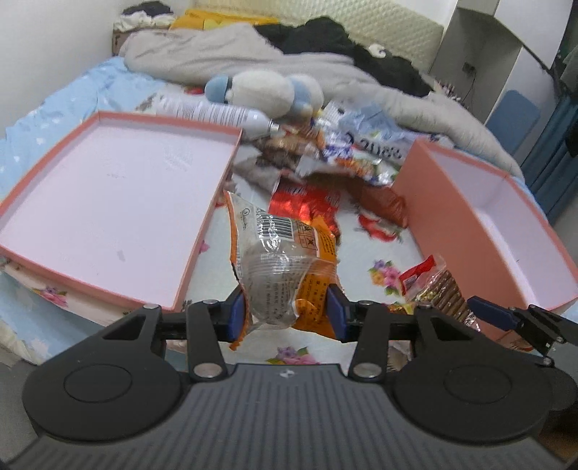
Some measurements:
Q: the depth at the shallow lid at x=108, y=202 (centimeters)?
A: 31 centimetres
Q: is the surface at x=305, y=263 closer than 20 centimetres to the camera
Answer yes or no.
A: yes
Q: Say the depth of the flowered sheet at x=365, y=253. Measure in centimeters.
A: 36 centimetres
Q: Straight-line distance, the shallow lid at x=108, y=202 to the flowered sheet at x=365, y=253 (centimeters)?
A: 37 centimetres
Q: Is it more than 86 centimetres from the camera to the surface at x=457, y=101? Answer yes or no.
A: yes
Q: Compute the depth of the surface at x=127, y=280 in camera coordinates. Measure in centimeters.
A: 25 centimetres
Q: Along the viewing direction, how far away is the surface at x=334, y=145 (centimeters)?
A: 45 centimetres
